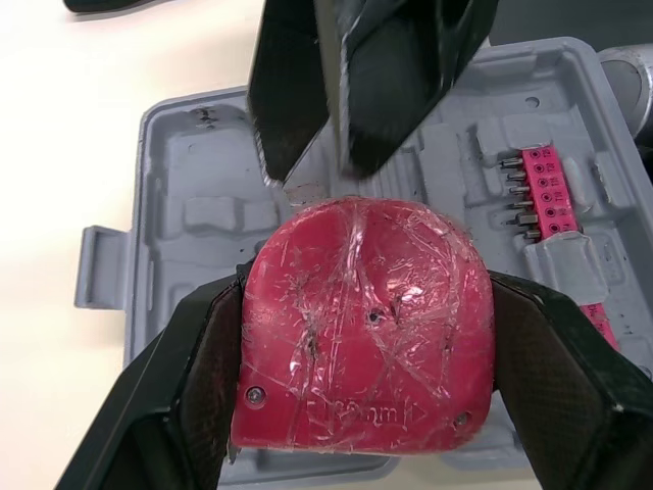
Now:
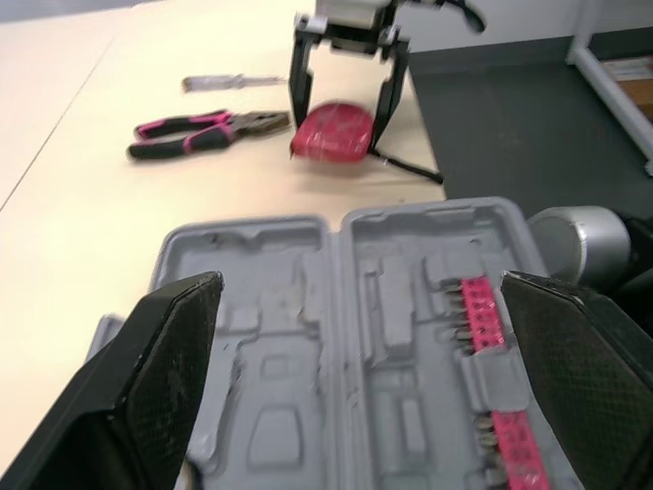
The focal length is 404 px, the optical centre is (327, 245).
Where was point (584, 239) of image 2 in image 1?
[651, 86]
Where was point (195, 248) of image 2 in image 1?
[182, 131]
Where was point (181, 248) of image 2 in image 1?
[164, 132]
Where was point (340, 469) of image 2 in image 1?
hidden
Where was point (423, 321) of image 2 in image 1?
[476, 203]
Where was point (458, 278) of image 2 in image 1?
[518, 148]
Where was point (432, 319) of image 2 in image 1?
[486, 200]
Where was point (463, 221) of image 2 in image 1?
[520, 72]
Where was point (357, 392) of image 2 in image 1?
hidden
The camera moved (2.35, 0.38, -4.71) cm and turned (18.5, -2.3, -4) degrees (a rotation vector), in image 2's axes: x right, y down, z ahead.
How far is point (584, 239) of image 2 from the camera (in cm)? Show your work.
Match in image 1: (651, 86)
Lens distortion: small
Without the rotation = (651, 86) rotated by (-18.5, 2.3, 4) degrees = (663, 243)
Shift in x = 663 - 584 = 79 px
Pixels from centre = 663 - 327 = 336 px
Depth = (focal length * move right - pixels from centre * move ahead) / shift = (404 * 2.35 - 336 * (-4.71)) / 79 = (949.4 - (-1582.56)) / 79 = 2531.96 / 79 = 32.1 cm
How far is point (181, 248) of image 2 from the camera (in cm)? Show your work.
Match in image 1: (164, 132)
Lens distortion: small
Without the rotation = (164, 132) rotated by (-18.5, 2.3, 4) degrees = (192, 256)
Shift in x = 192 - 181 = 11 px
Pixels from centre = 192 - 327 = -135 px
Depth = (focal length * move right - pixels from centre * move ahead) / shift = (404 * 2.35 - (-135) * (-4.71)) / 11 = (949.4 - 635.85) / 11 = 313.55 / 11 = 28.5 cm
